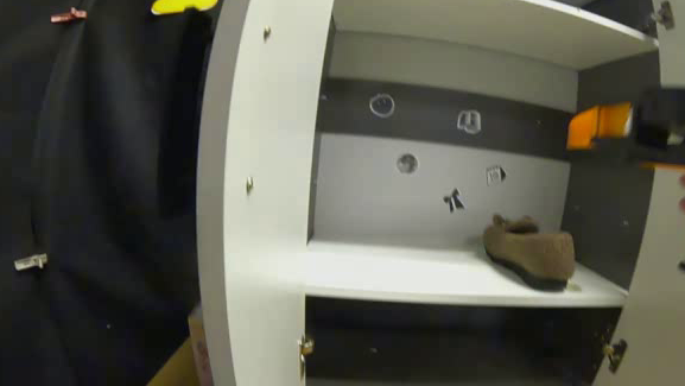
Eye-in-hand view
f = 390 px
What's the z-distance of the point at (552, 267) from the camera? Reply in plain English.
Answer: About 42 cm.
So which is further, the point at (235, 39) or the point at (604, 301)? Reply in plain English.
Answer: The more distant is the point at (604, 301).
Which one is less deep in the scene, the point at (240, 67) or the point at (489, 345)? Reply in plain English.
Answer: Looks like the point at (240, 67).
